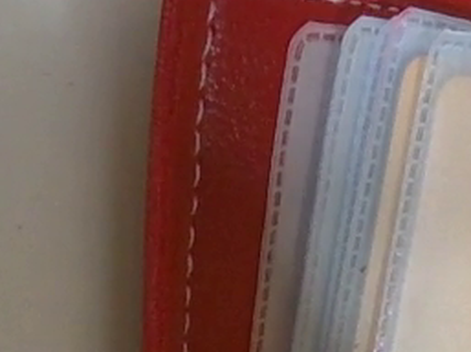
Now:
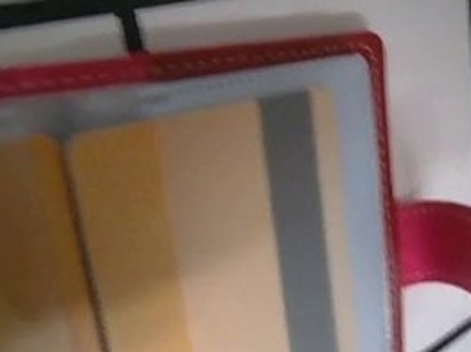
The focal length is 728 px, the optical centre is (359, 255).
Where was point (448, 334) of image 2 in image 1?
out of view
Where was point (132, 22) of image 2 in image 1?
out of view
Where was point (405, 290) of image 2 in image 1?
out of view
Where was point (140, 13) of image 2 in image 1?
out of view
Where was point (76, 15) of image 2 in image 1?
out of view
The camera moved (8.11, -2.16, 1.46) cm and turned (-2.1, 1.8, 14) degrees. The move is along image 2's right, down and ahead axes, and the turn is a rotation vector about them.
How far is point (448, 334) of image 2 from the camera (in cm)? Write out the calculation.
Same point in image 1: out of view, so can't triangulate
Depth by eye ≈ 20.4 cm
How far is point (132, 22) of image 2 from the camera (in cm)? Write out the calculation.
Same point in image 1: out of view, so can't triangulate
Depth by eye ≈ 12.0 cm
